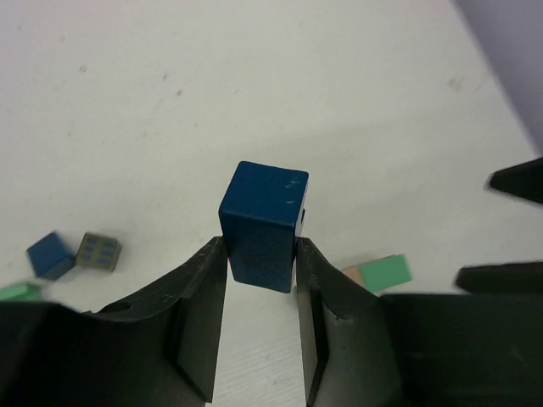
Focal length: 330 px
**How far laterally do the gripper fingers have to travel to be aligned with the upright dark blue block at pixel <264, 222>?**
right by 0.4 centimetres

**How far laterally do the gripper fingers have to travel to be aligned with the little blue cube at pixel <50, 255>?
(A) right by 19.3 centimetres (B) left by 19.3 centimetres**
(B) left by 19.3 centimetres

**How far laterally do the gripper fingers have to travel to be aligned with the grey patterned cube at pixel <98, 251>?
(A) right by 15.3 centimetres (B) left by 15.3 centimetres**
(B) left by 15.3 centimetres

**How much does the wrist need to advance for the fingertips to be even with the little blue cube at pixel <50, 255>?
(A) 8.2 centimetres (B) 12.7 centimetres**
(A) 8.2 centimetres

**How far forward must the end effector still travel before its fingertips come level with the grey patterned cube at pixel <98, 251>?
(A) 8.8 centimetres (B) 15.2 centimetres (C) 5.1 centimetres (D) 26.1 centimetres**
(A) 8.8 centimetres

